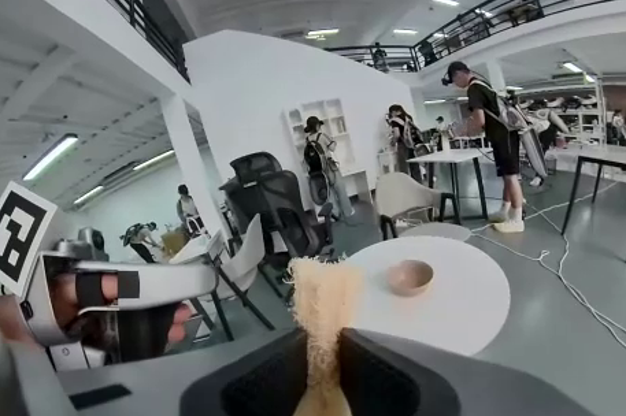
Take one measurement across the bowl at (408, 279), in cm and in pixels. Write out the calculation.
Real span ≈ 12.1 cm
Opposite edges: (385, 278), (432, 278)
Span in pixels = 432 - 385 = 47 px
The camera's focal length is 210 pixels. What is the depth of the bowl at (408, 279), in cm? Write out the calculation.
Distance = focal length · real span / span in pixels = 210 · 12.1 / 47 = 54.1 cm
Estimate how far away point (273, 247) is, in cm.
140.5
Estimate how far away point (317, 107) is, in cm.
320.9
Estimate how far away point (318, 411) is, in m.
0.10
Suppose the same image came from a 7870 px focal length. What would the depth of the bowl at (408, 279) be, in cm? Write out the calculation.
Distance = focal length · real span / span in pixels = 7870 · 12.1 / 47 = 2026.1 cm
